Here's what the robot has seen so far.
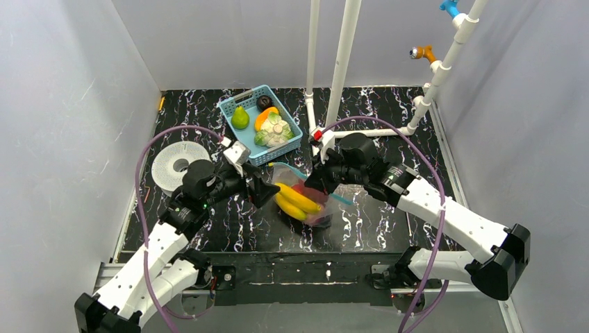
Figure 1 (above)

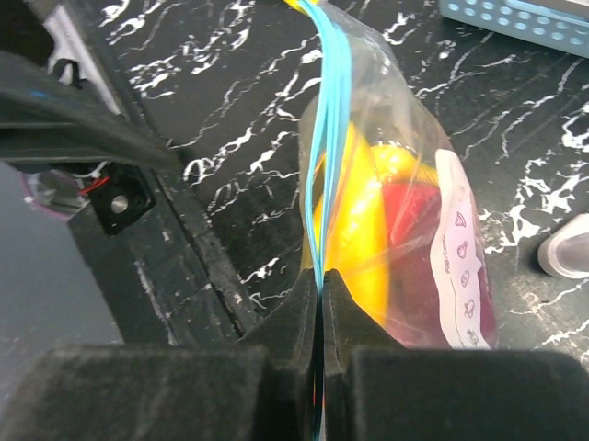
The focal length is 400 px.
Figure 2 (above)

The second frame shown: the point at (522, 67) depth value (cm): 33
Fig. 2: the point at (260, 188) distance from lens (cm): 41
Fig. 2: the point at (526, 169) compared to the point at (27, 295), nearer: point at (526, 169)
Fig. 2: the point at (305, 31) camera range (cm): 42
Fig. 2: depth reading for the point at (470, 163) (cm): 34
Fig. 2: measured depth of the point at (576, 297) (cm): 29
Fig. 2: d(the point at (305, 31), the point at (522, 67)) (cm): 21
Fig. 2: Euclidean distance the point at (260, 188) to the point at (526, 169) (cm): 25
